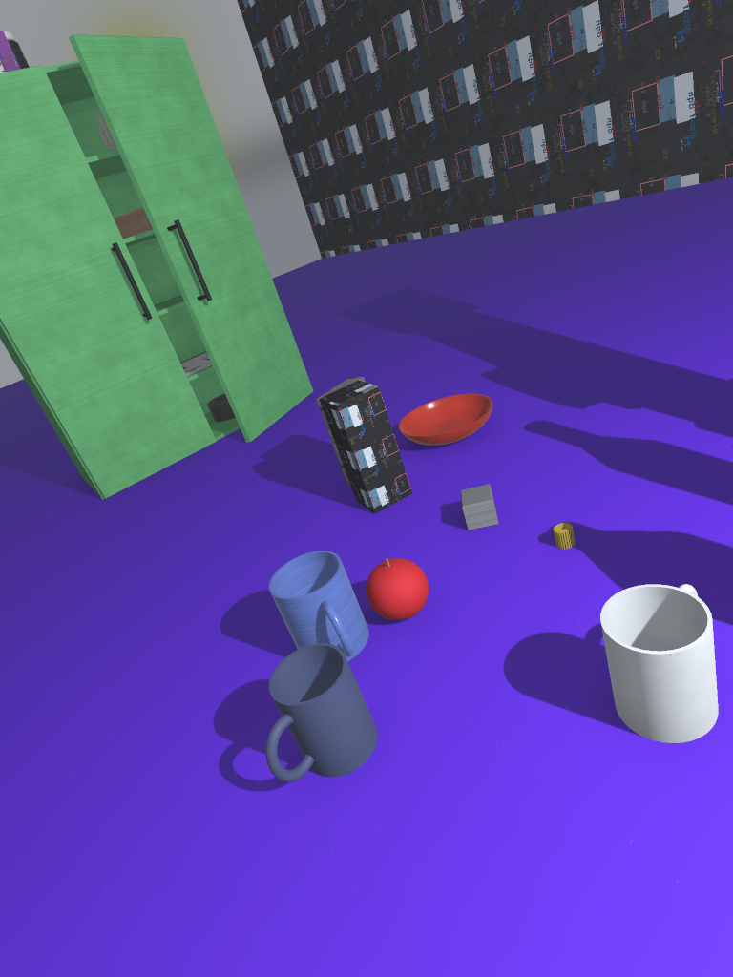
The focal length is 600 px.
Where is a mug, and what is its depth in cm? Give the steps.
Position in the image: (320, 603)
Edge pixels: (285, 624), (354, 596)
Size in the image = sqrt((354 - 285)^2 + (624 - 596)^2) = 74 px
True size ≈ 8.1 cm
Depth = focal length * true size / size in the image = 600 * 8.1 / 74 = 65.7 cm
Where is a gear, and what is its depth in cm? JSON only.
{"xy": [564, 535], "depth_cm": 71.7}
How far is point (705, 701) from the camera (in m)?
0.458
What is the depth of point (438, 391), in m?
1.358
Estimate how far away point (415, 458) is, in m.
1.085
